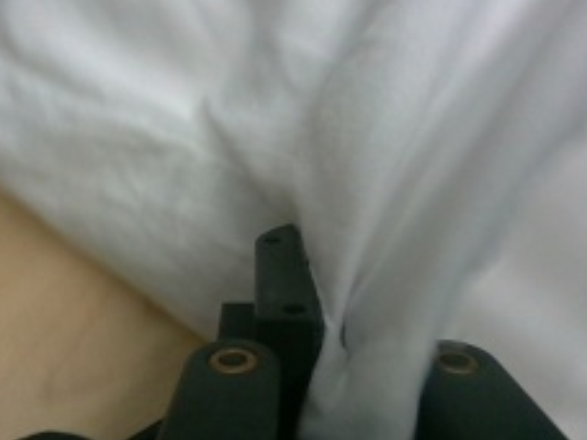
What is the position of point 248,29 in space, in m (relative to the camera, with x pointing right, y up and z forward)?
(-0.012, 0.052, 0.155)

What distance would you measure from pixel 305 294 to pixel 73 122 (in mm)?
86

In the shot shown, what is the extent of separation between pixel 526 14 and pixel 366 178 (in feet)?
0.318

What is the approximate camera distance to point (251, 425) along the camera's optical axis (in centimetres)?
6.0

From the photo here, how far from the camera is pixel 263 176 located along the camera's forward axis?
0.130 meters

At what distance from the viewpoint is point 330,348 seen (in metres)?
0.089

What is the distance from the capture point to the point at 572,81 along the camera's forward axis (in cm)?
17.4

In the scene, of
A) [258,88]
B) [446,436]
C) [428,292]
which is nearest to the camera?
[446,436]

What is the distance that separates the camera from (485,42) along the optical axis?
0.171 metres

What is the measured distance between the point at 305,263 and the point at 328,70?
0.072 m

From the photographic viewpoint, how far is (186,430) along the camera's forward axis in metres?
0.059

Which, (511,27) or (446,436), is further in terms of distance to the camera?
(511,27)

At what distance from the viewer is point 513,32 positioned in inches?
6.90

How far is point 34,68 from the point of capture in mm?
145

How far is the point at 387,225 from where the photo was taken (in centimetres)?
11.7

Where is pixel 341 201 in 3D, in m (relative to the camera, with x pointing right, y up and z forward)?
(0.010, 0.004, 0.116)

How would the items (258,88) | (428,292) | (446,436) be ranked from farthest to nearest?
(258,88)
(428,292)
(446,436)

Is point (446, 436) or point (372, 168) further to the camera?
point (372, 168)

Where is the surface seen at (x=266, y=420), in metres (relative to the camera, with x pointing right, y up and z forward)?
(-0.003, -0.022, 0.061)

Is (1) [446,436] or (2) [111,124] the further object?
(2) [111,124]

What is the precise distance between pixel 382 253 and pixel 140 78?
0.080 metres

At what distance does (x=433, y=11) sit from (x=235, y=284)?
0.102m

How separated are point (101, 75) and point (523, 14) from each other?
0.128 meters
